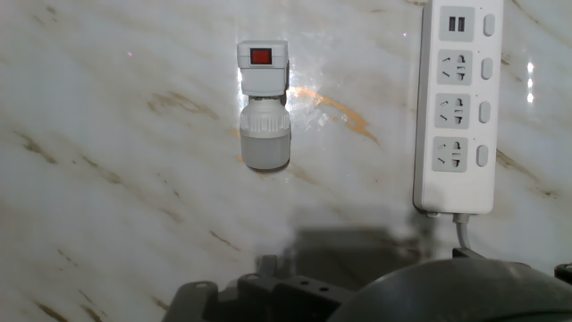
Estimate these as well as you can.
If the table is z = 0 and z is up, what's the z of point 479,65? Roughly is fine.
0.03 metres
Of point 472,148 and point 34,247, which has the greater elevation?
Point 472,148
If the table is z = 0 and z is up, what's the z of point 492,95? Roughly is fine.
0.03 metres
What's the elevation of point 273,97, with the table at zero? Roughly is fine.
0.05 metres
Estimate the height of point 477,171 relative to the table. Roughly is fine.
0.03 metres
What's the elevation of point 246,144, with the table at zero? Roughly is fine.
0.04 metres
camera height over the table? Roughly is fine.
0.43 metres
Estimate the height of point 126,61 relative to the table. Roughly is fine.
0.00 metres
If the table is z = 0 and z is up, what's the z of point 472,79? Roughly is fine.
0.03 metres
